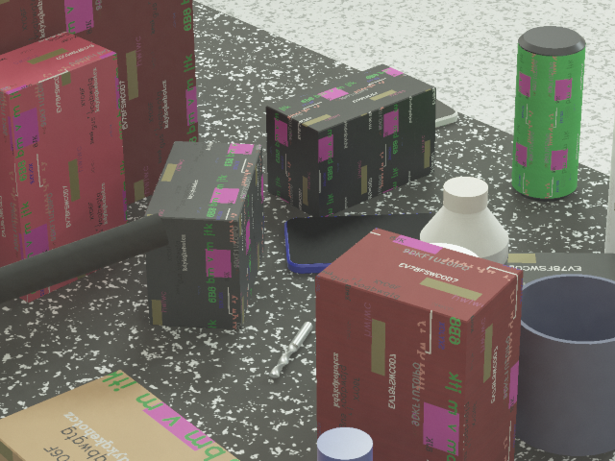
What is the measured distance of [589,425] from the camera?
1221 millimetres

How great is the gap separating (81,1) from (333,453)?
0.54 m

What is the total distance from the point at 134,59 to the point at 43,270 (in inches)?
13.17

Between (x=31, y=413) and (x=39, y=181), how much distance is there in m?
0.26

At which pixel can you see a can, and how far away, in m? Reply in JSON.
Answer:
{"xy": [548, 112], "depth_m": 1.498}

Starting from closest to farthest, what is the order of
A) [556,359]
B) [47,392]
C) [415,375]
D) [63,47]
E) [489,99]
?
[415,375], [556,359], [47,392], [63,47], [489,99]

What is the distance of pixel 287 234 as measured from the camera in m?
1.48

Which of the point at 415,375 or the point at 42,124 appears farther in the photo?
the point at 42,124

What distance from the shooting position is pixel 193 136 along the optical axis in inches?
61.76

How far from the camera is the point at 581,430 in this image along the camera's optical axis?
1.22 metres

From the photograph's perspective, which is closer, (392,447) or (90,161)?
(392,447)

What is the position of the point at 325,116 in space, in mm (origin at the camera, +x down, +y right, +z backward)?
(-90, 14, -1503)

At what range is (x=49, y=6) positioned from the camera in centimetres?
141.4

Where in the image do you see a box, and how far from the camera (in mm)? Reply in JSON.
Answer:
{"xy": [351, 140], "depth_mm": 1507}

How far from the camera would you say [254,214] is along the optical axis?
1410 mm

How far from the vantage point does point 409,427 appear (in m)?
1.12

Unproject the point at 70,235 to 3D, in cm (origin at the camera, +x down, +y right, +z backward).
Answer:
(0.4, -17.6, -141.7)

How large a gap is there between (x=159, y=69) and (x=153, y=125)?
0.05m

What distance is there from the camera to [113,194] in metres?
1.44
